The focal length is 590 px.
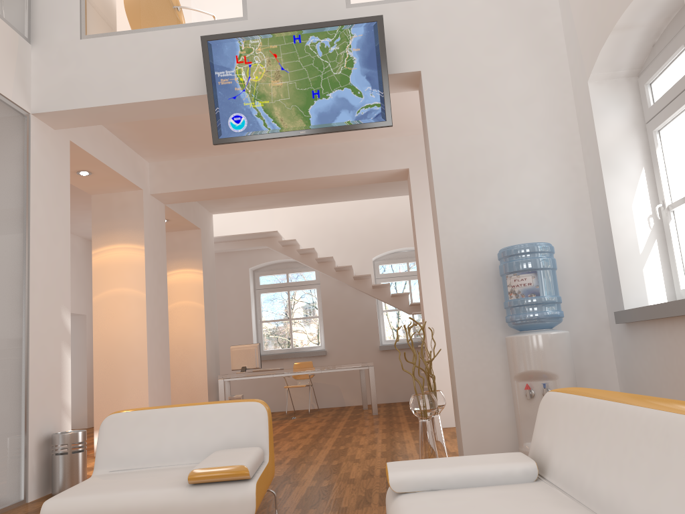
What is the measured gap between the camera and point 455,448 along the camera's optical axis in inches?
201

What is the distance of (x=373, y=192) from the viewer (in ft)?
30.9

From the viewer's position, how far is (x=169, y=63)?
15.7 feet

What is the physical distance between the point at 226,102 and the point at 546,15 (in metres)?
2.58

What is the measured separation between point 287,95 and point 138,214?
128 inches

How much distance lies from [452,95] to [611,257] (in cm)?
167

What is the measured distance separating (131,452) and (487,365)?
242 cm

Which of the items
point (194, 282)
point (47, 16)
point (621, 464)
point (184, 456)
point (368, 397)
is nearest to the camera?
point (621, 464)

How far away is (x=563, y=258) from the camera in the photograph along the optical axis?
4305mm

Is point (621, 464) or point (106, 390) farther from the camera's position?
point (106, 390)

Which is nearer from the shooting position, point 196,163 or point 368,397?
point 196,163

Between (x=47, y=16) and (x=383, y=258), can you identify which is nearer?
(x=47, y=16)

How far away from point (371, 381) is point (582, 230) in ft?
16.1

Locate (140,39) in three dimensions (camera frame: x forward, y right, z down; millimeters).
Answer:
(4838, -1645, -1776)

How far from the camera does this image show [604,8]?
149 inches

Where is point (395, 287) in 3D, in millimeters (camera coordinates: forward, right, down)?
(12870, 1154, 660)

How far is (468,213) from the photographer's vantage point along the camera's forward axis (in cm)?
441

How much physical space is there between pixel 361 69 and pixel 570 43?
62.3 inches

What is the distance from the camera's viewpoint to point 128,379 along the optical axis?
666 centimetres

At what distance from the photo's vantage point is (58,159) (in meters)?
5.16

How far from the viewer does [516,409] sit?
3891 millimetres

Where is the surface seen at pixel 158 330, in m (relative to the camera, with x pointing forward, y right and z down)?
(7.10, -2.20, 0.88)

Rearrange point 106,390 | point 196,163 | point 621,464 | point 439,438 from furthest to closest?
point 196,163, point 106,390, point 439,438, point 621,464
